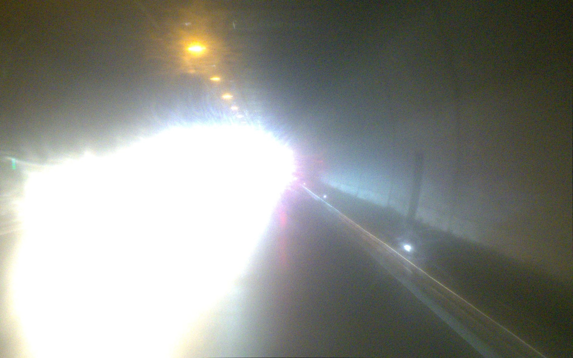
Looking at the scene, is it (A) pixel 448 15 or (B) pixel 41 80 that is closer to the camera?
(A) pixel 448 15

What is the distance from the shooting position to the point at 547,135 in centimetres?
1306

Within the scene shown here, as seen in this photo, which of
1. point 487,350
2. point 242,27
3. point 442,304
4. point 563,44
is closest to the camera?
point 487,350

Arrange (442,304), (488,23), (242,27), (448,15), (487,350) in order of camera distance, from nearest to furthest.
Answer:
(487,350) → (442,304) → (488,23) → (448,15) → (242,27)

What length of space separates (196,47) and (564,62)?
1933 centimetres

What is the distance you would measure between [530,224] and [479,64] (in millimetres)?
4236

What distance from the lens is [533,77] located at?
13.7 meters

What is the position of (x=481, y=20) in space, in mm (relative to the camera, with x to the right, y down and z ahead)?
(3102, -2425, 16135)

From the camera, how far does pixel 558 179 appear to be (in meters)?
12.4

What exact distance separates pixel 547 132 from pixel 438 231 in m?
7.00

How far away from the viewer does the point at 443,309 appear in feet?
35.4

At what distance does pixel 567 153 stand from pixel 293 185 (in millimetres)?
27488

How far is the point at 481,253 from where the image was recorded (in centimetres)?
1534

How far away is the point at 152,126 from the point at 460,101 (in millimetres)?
6475

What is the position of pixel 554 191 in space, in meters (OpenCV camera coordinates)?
(3.44, 0.21, 13.03)

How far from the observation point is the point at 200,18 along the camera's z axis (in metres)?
24.5

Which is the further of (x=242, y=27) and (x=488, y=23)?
(x=242, y=27)

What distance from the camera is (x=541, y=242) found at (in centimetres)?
1275

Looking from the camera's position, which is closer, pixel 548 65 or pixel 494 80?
pixel 548 65

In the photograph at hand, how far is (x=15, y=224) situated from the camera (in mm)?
21134

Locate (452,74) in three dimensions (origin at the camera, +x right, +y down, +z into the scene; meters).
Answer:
(3.28, -1.96, 19.92)

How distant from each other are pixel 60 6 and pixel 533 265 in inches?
494

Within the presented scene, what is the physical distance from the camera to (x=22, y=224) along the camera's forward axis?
69.5ft
